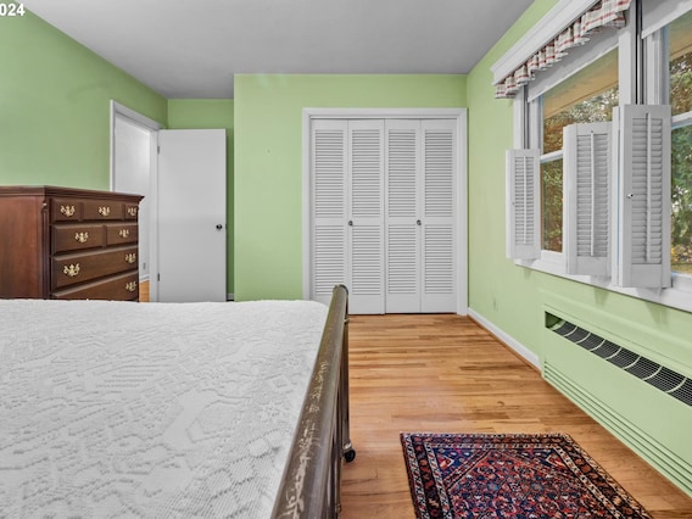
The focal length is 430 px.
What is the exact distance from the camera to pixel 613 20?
190cm

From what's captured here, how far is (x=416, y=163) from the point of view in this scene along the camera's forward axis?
4603 mm

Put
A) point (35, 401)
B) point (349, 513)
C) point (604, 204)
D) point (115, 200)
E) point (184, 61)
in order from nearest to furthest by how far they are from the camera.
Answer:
point (35, 401) → point (349, 513) → point (604, 204) → point (115, 200) → point (184, 61)

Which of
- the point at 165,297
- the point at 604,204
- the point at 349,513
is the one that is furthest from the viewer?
the point at 165,297

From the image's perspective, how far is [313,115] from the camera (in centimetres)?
457

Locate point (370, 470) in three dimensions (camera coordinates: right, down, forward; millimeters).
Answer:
(102, 854, 1737)

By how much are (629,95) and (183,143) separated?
474 cm

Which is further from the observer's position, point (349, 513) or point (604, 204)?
point (604, 204)

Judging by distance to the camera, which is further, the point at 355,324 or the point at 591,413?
the point at 355,324

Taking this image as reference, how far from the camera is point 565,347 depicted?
230cm

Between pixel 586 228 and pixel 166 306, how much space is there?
1.88 meters

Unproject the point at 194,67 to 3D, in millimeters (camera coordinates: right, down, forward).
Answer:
(-1500, -1903, 4320)

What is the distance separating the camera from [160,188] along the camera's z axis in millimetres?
5305

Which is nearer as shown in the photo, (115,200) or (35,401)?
(35,401)

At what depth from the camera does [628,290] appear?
1.88m

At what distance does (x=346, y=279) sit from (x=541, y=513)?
336 centimetres

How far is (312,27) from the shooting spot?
3.38 meters

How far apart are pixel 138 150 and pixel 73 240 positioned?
12.8 feet

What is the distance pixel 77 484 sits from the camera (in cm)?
45

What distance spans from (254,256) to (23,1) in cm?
266

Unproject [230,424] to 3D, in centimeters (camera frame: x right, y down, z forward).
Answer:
(-15, 22, 58)

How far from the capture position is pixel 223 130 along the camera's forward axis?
5.24 meters

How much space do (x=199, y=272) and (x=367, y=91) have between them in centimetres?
290
